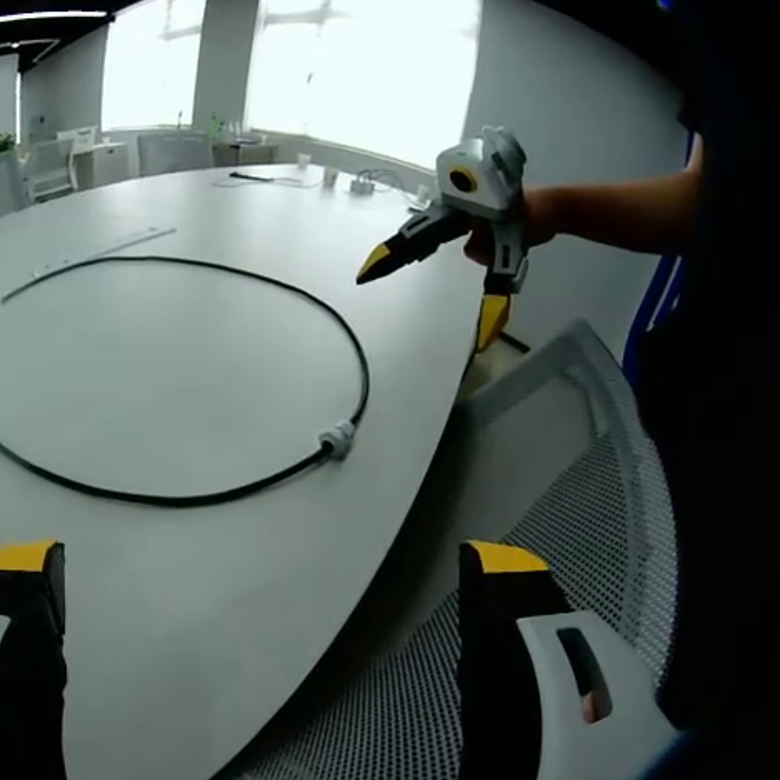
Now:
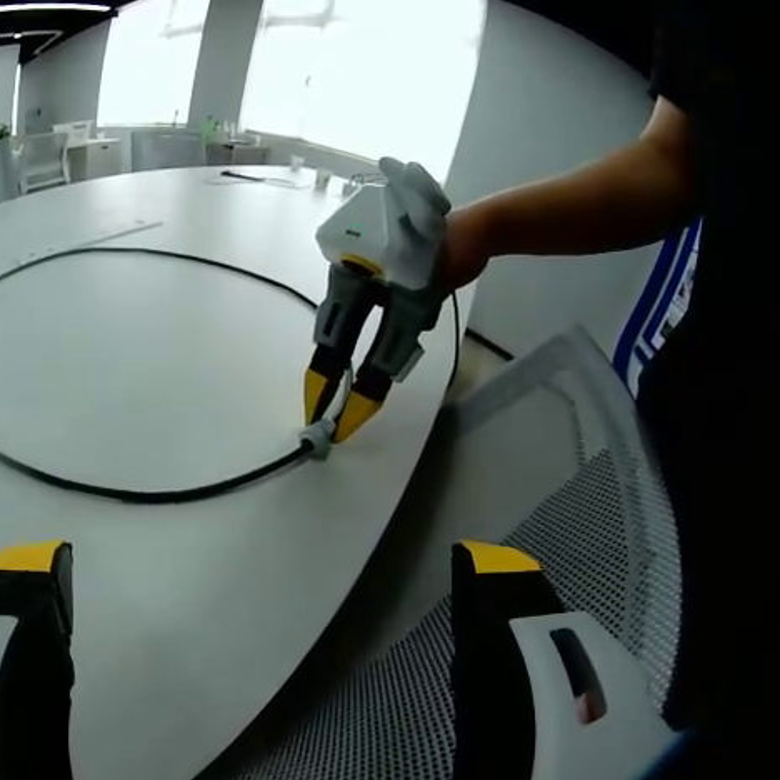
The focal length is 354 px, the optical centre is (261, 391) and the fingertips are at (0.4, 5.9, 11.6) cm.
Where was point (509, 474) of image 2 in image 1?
[521, 468]
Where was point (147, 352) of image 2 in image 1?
[166, 361]
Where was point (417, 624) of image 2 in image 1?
[424, 622]
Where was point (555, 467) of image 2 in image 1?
[562, 462]
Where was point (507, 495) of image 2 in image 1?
[518, 490]
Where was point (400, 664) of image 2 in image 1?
[410, 661]
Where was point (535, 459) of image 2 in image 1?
[547, 453]
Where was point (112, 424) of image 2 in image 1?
[136, 432]
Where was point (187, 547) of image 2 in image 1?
[210, 551]
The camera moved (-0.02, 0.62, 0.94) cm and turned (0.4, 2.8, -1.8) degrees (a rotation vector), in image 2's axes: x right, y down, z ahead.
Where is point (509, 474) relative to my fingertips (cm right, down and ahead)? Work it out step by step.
Match in image 1: (521, 468)
Lens distortion: too large to triangulate
Depth ≈ 23.5 cm
Right of the camera ≈ 20.6 cm
Down from the camera ≈ 6.9 cm
From the fingertips = (right, down, depth) - fingertips = (20.6, 6.9, 23.5) - (0.4, 5.9, 11.6) = (20.2, 1.0, 11.9) cm
If I closed now, would that point be between the fingertips? no
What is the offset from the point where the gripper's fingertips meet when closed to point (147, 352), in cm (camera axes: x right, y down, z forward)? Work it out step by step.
Match in image 1: (166, 361)
Lens distortion: small
Without the rotation = (166, 361) rotated by (-0.4, -2.8, 1.8) degrees = (148, 360)
Disparity in y = 360 - 352 = 8 px, too small to triangulate
Depth ≈ 32.8 cm
Right of the camera ≈ -11.0 cm
Down from the camera ≈ -3.7 cm
From the fingertips = (right, down, depth) - fingertips = (-11.0, -3.7, 32.8) - (0.4, 5.9, 11.6) = (-11.4, -9.6, 21.2) cm
If I closed now, would that point be between the fingertips? no
